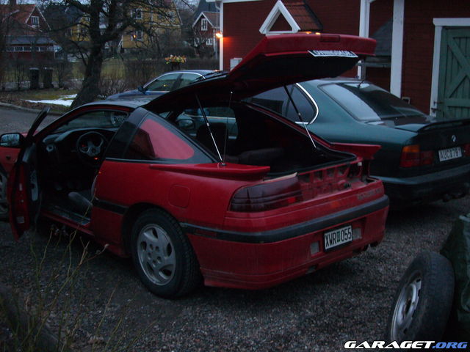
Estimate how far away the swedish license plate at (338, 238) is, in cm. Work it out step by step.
Edge pixels: (324, 242), (352, 232)
Physical size ≈ 20.3 cm
Apparent size = √((352 - 324)² + (242 - 232)²) = 30 px
Focal length ≈ 630 px
Distance = focal length · physical size / apparent size = 630 · 20.3 / 30 = 426.3 cm
